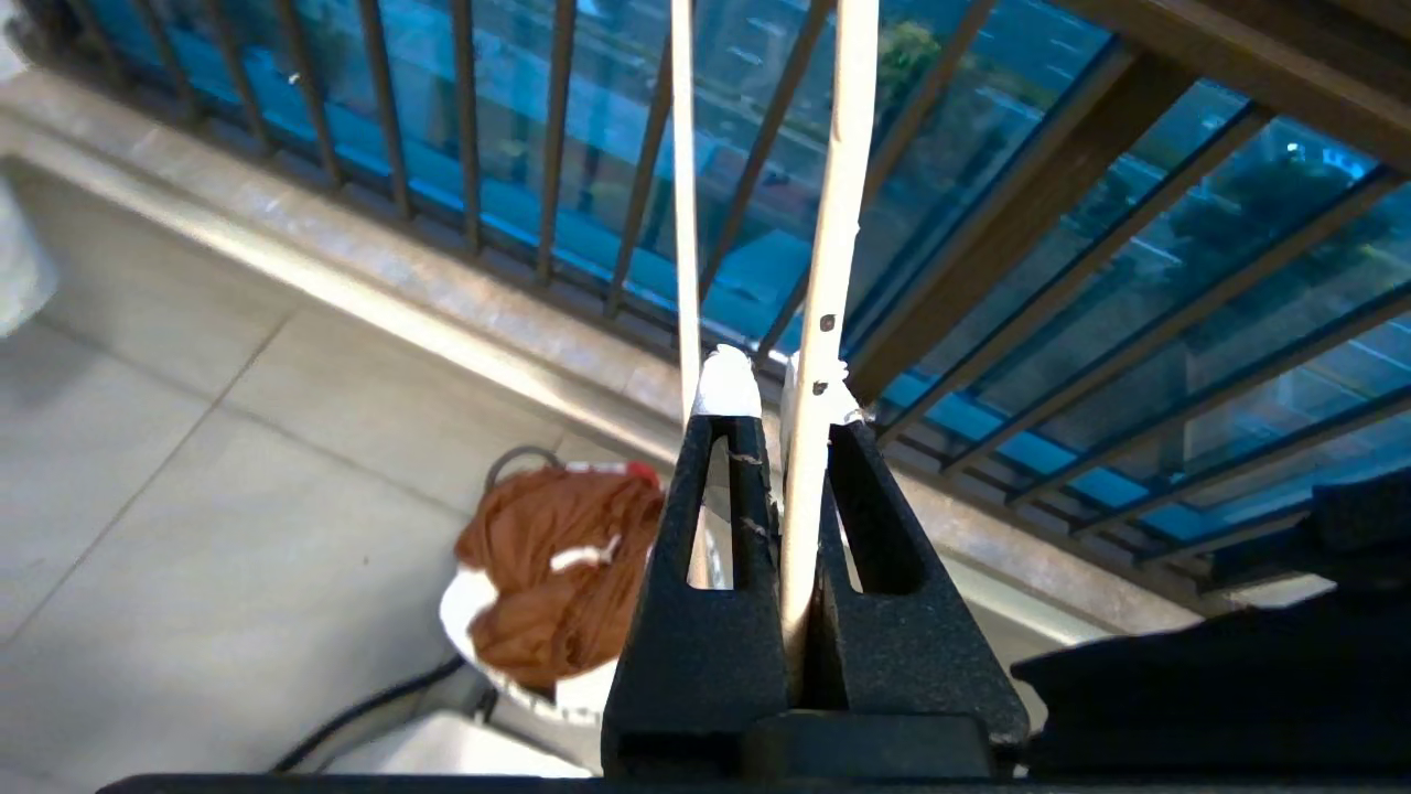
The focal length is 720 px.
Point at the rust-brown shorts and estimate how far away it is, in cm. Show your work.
Pixel: (550, 573)
Edges: (516, 680), (574, 472)
Size in pixels = sqrt((574 - 516)**2 + (680 - 472)**2) = 216 px
Physical size ~ 27.9 cm
Depth = focal length * physical size / size in pixels = 720 * 27.9 / 216 = 93.0 cm
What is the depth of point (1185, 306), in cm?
81.2
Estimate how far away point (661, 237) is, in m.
1.046
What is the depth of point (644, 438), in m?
1.385
